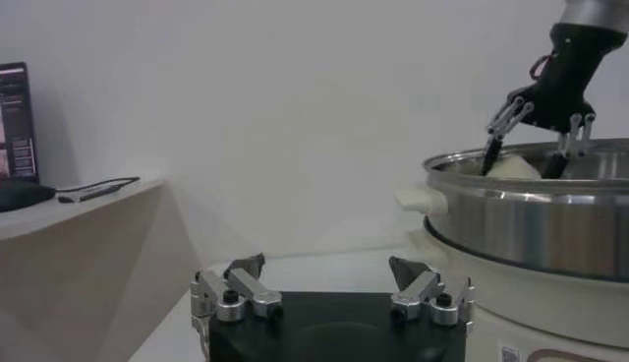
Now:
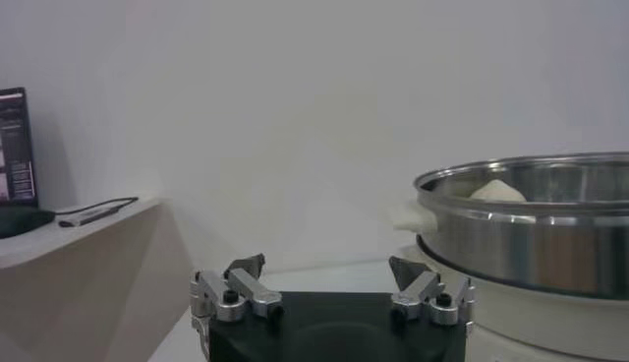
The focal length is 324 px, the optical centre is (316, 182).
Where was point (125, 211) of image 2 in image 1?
[126, 190]
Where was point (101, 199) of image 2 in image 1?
[102, 178]
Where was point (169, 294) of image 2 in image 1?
[170, 276]
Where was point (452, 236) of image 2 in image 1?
[462, 217]
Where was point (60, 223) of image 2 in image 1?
[60, 199]
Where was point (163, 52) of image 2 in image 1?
[167, 30]
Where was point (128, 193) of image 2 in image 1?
[129, 173]
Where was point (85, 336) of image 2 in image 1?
[86, 316]
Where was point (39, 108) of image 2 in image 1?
[41, 85]
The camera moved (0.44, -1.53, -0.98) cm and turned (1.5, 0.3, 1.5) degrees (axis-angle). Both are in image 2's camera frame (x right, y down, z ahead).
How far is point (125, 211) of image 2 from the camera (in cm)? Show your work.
Same point in image 1: (126, 190)
Lens distortion: small
With the camera's turn undone = (126, 190) rotated by (-1.5, -0.3, -1.5) degrees = (124, 204)
Parallax in y = 204 − 211 = -7 px, too small to triangulate
Estimated depth ≈ 58.4 cm
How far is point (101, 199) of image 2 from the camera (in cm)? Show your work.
Same point in image 1: (102, 178)
Lens distortion: small
With the camera's turn undone = (102, 178) rotated by (-1.5, -0.3, -1.5) degrees = (100, 192)
Parallax in y = 192 − 199 = -7 px, too small to triangulate
Estimated depth ≈ 73.7 cm
